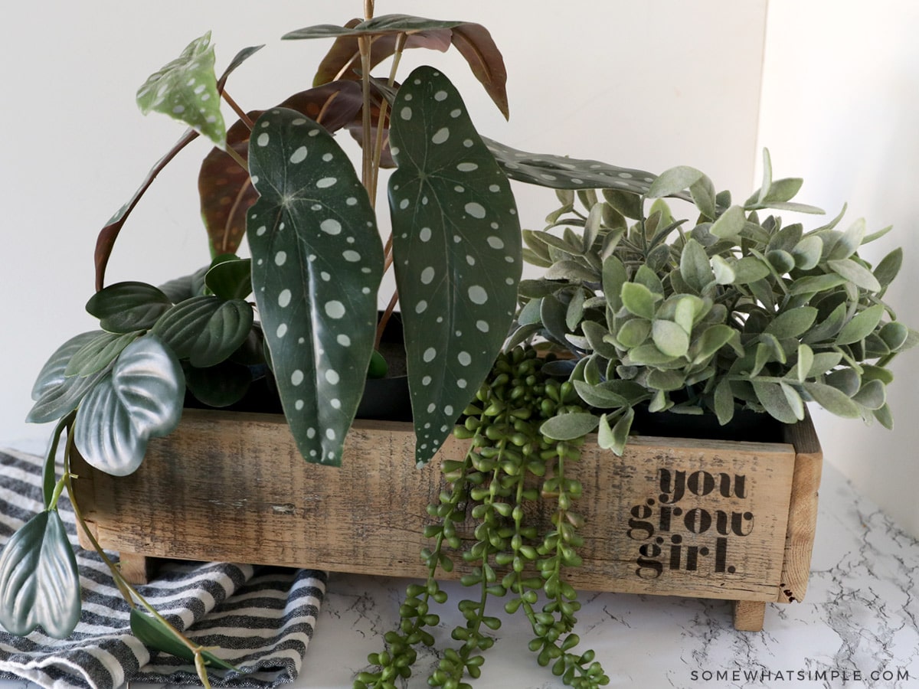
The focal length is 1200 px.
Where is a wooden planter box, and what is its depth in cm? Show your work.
Location: (387, 504)
Edges: (78, 492), (812, 520)
Size in the image = sqrt((812 - 78)**2 + (520 - 492)**2) = 735 px
True size ~ 46.3 cm
Depth = focal length * true size / size in the image = 1200 * 46.3 / 735 = 75.6 cm
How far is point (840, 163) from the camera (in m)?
0.945
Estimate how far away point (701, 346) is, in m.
0.660
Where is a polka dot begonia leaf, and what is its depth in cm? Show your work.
Location: (449, 252)
Edges: (438, 73), (438, 447)
Size in the image = 447 - 73 = 374 px
True size ~ 20.9 cm
Depth = focal length * true size / size in the image = 1200 * 20.9 / 374 = 67.1 cm
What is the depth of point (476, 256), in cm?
66.9
